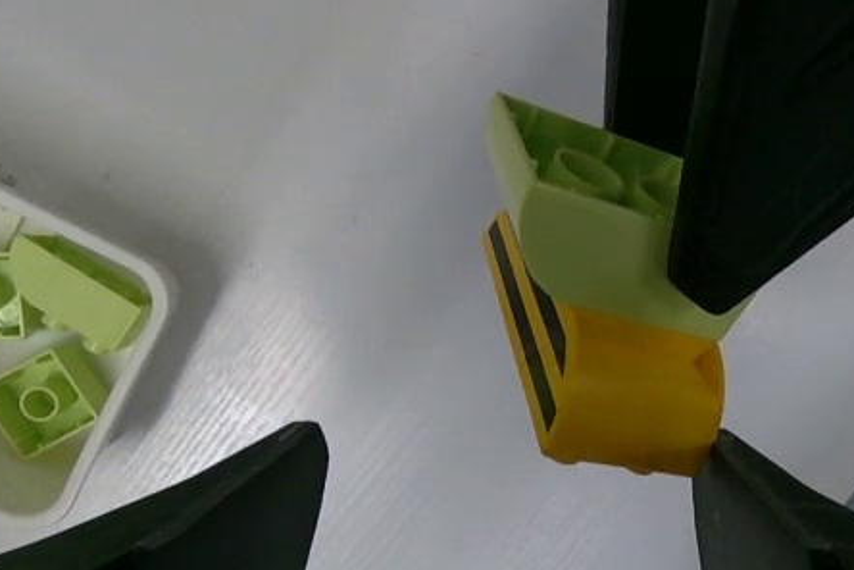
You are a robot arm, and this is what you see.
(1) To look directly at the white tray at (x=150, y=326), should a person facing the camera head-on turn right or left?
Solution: right
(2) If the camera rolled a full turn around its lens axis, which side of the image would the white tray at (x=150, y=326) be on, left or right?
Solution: left
